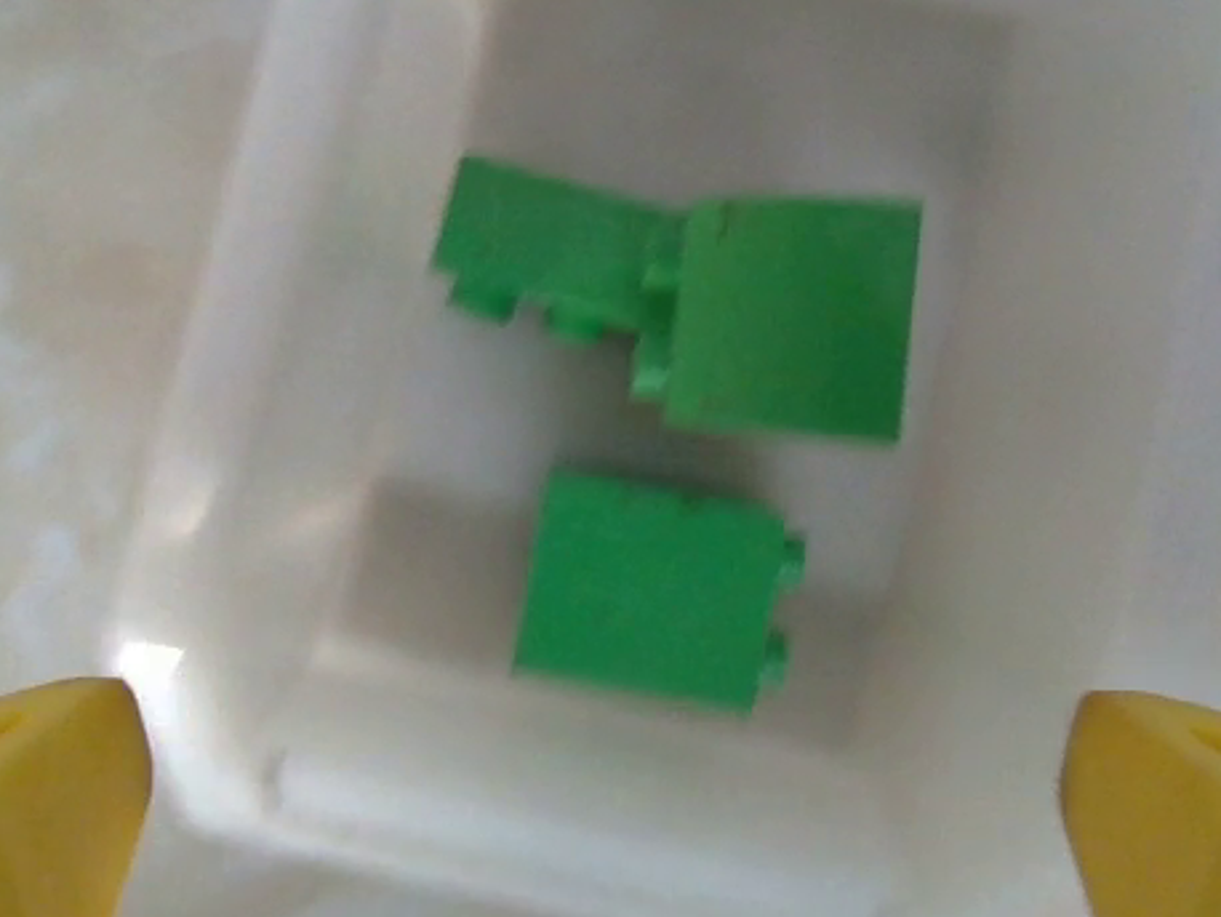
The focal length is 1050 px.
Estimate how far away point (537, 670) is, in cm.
16.1
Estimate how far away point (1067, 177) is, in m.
0.160
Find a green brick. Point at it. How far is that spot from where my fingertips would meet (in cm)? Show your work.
Where the fingertips would meet: at (604, 740), depth ≈ 9.4 cm
Green brick: at (657, 582), depth ≈ 16.1 cm
Forward = object depth − fingertip depth = 16.1 − 9.4 = 6.7 cm
Right of the fingertips ≈ 0.9 cm
Down from the fingertips ≈ 0.0 cm
Total distance = √(forward² + right² + down²) = √(6.7² + 0.9² + 0.0²) = 6.8 cm
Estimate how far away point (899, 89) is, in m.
0.197
